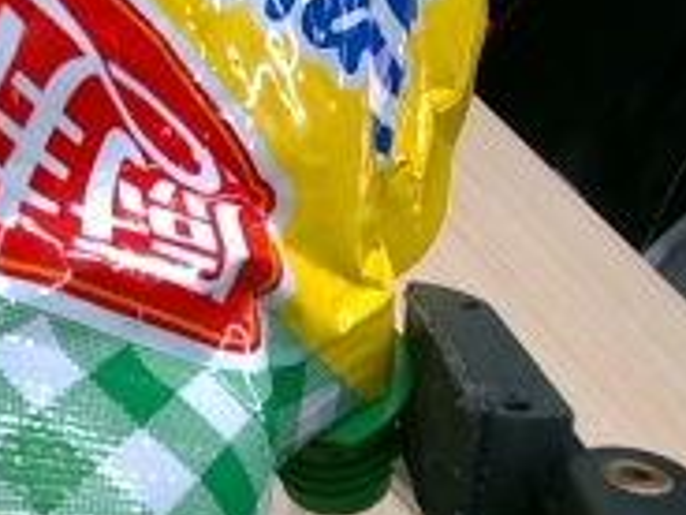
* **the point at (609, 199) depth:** 74 in
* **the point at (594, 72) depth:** 73 in
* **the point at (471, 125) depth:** 22 in
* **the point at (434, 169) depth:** 4 in
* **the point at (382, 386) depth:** 4 in
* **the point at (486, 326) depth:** 4 in
